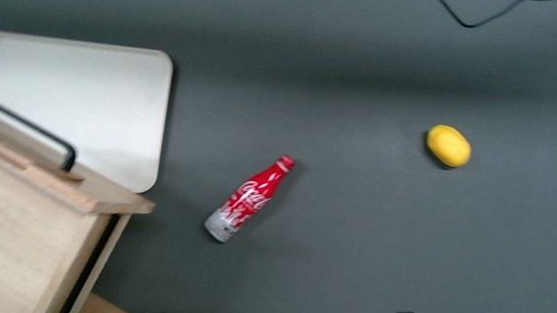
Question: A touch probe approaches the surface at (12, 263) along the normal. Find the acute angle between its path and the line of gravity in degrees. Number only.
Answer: 5

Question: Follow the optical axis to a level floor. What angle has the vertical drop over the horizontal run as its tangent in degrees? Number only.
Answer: 83

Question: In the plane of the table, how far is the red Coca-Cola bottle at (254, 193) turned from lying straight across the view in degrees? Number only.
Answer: 44

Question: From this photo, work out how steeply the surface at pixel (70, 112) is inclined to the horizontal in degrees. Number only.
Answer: 0

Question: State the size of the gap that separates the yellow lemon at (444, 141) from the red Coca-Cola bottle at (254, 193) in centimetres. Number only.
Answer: 24.2

